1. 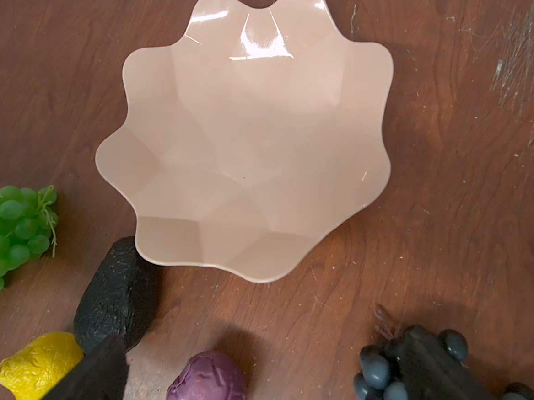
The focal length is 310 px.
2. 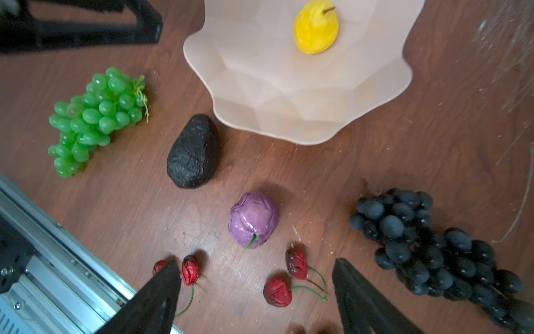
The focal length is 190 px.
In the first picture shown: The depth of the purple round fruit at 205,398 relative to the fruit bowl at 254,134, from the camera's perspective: closer.
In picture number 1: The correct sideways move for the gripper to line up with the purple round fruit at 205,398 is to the left.
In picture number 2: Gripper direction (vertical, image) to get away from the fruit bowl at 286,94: down.
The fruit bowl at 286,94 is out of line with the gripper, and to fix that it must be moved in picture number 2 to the left.
